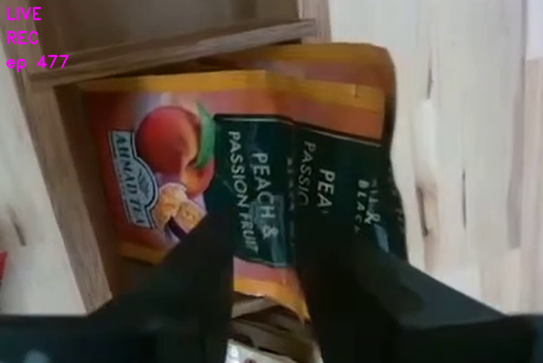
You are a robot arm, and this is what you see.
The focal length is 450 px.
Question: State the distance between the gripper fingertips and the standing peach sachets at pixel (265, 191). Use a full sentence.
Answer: The standing peach sachets at pixel (265, 191) sits 0.8 centimetres from the gripper's fingertips.

